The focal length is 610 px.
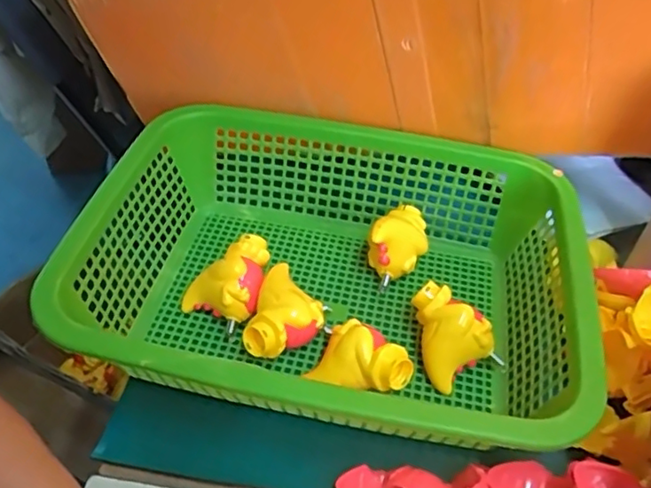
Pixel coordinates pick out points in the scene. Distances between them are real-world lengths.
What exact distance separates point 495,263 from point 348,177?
150mm

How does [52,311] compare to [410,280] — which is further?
[410,280]

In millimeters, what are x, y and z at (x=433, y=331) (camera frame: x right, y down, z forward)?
(78, 63, 439)

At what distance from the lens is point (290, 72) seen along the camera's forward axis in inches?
20.72

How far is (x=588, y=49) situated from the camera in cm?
44.3

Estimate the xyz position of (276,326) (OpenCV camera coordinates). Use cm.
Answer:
(-3.4, 5.7, 42.3)

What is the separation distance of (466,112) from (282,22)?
17.4 centimetres

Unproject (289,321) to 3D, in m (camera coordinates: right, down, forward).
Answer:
(-0.025, 0.055, 0.428)

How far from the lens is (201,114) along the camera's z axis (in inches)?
20.13

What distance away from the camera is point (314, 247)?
54.8cm

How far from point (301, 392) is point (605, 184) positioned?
1.507 ft

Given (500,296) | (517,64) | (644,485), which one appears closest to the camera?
(644,485)

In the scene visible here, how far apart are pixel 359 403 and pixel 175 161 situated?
28.0cm

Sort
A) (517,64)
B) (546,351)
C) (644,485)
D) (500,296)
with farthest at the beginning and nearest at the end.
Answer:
1. (500,296)
2. (517,64)
3. (546,351)
4. (644,485)

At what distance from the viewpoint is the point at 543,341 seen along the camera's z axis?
0.423 m

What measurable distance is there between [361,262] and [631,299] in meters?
0.216

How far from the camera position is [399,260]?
0.494m

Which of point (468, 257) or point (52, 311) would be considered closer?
point (52, 311)

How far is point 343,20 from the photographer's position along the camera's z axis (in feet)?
1.528

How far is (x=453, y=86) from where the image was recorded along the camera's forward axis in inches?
20.25

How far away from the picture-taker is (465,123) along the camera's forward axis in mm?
536

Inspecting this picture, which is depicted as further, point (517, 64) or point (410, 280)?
point (410, 280)

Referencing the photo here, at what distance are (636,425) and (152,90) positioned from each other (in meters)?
0.472
